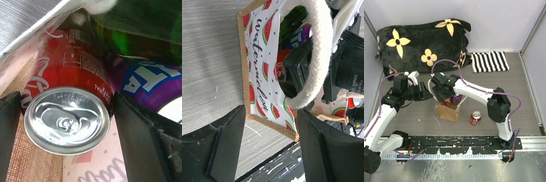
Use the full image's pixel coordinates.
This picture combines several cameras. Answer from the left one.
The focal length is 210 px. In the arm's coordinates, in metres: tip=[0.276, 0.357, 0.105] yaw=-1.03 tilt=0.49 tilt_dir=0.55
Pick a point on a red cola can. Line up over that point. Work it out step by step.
Red cola can: pixel (69, 66)
Going straight down, the gripper lands at: (66, 96)
Offset right in the image ≈ 0.002 m
Offset up in the image ≈ 0.025 m
Image right, in the arm's axes = (cos(yaw), sin(yaw)) = (cos(-1.03), sin(-1.03)) = (0.515, -0.857)
Image up, in the arm's axes = (-sin(yaw), cos(yaw)) = (0.857, 0.515)
Move = offset right * image right + offset up * image up = 0.002 * (0.515, -0.857) + 0.025 * (0.857, 0.515) = (0.022, 0.011) m
New position = tip + move = (0.276, 0.357) + (0.022, 0.011) = (0.298, 0.368) m
Distance to move = sqrt(0.022^2 + 0.011^2) = 0.025 m
Lined up already (within 0.02 m)? 0.025 >= 0.02, so no
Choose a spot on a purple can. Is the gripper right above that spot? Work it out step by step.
Purple can: pixel (156, 85)
Going straight down, the gripper lands at: (66, 96)
Offset right in the image ≈ 0.056 m
Offset up in the image ≈ 0.017 m
Image right, in the arm's axes = (cos(yaw), sin(yaw)) = (cos(-1.03), sin(-1.03)) = (0.515, -0.857)
Image up, in the arm's axes = (-sin(yaw), cos(yaw)) = (0.857, 0.515)
Move = offset right * image right + offset up * image up = 0.056 * (0.515, -0.857) + 0.017 * (0.857, 0.515) = (0.043, -0.039) m
New position = tip + move = (0.276, 0.357) + (0.043, -0.039) = (0.319, 0.318) m
Distance to move = sqrt(0.043^2 + (-0.039)^2) = 0.058 m
Lined up (within 0.02 m)? 0.058 >= 0.02, so no
